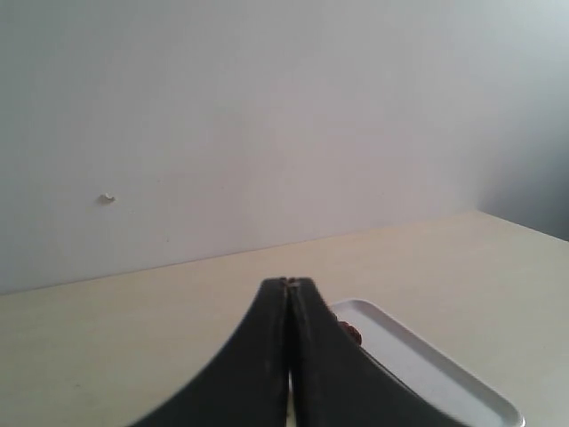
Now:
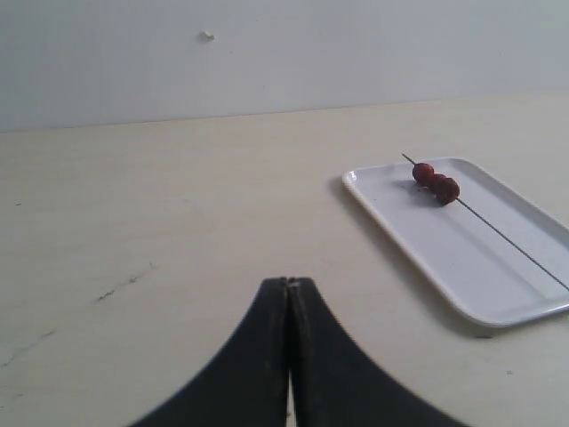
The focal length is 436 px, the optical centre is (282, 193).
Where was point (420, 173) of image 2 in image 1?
hidden
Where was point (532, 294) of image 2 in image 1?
out of view
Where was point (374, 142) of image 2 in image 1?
hidden
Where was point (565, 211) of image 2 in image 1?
[457, 347]
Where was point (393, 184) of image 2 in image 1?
hidden
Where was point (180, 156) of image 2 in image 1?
[73, 327]
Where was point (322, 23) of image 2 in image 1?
[221, 179]
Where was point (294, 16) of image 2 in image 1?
[195, 175]
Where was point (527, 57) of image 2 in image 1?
[405, 195]
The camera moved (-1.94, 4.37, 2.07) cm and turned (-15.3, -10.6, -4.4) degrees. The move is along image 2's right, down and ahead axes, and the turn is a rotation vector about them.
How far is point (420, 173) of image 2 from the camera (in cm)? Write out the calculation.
Same point in image 1: hidden, so can't triangulate
Depth ≈ 51.6 cm
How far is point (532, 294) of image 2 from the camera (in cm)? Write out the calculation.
Same point in image 1: out of view, so can't triangulate
Depth ≈ 38.0 cm
